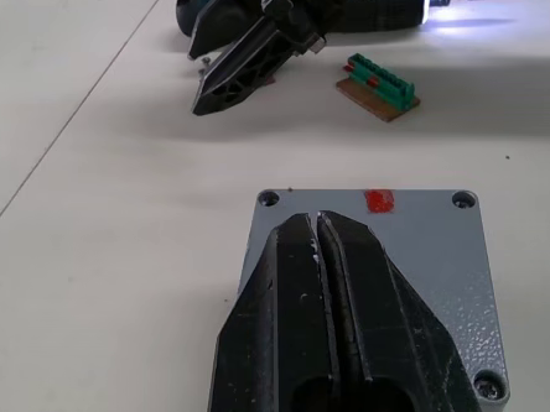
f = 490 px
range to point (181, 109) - 293 millimeters
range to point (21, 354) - 202 millimeters
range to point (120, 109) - 302 millimeters
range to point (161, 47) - 342 millimeters
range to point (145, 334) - 201 millimeters
